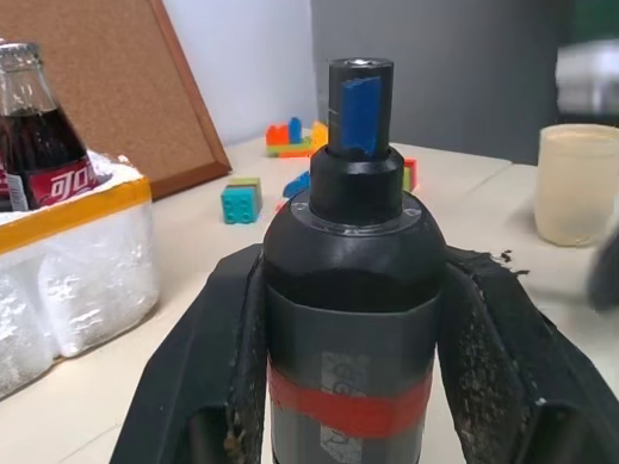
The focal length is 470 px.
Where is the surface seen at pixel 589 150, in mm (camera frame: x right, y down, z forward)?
(209, -61, 346)

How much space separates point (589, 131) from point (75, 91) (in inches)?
20.28

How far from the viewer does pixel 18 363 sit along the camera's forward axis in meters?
0.272

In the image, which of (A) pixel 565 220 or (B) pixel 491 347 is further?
(A) pixel 565 220

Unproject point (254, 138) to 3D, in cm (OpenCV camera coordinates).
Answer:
(-9.5, -16.2, 81.6)

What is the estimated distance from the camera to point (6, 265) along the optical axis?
0.825ft

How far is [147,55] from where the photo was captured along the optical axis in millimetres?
586

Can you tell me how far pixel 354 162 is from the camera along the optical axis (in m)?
0.075

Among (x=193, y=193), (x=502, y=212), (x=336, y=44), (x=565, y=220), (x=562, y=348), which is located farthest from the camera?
(x=336, y=44)

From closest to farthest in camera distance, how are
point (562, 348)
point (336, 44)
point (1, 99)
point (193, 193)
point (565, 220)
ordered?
point (562, 348)
point (1, 99)
point (565, 220)
point (193, 193)
point (336, 44)

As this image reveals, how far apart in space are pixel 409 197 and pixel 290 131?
0.625 meters

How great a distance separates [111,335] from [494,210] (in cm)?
35.7

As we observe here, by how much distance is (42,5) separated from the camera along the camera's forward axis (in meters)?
0.503

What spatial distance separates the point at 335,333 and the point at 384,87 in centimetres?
4.0

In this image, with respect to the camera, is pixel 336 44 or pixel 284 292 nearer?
pixel 284 292

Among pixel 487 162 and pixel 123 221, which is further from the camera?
pixel 487 162

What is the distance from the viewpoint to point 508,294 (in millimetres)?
74

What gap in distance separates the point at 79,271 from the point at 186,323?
0.796 feet

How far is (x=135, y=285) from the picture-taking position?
0.314 metres

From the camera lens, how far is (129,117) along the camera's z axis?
558mm

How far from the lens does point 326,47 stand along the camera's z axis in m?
0.894

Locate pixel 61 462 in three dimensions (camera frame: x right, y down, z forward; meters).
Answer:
(-0.121, 0.113, 0.231)

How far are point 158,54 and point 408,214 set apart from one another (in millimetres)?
602
